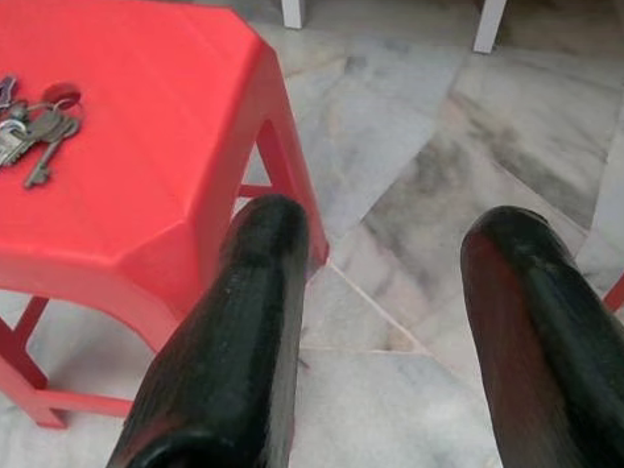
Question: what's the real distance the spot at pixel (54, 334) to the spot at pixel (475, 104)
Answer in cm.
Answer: roughly 78.4 cm

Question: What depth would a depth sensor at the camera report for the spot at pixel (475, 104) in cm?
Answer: roughly 97.0 cm

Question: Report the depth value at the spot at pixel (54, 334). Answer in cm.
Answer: roughly 77.2 cm

